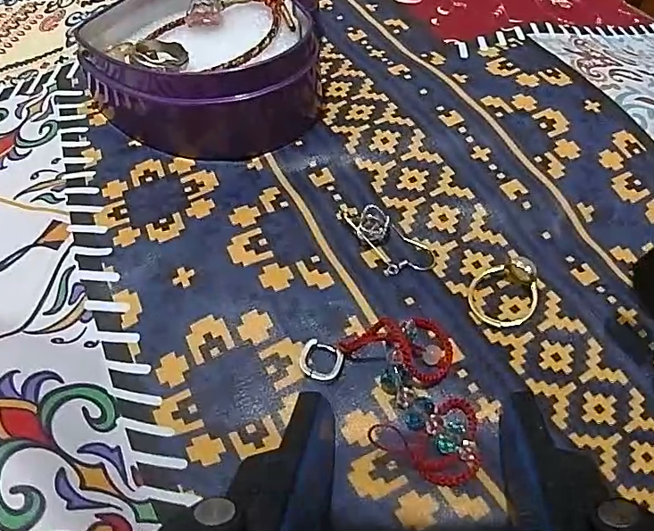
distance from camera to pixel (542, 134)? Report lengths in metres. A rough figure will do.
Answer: Approx. 0.18 metres
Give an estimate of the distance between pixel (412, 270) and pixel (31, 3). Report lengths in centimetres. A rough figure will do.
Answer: Approx. 26 centimetres
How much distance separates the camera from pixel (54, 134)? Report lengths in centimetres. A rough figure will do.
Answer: Approx. 20 centimetres
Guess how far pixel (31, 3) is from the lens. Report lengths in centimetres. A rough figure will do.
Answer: Approx. 25 centimetres
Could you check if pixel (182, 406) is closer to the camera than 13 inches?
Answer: Yes
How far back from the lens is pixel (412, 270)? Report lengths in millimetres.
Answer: Approx. 152 millimetres
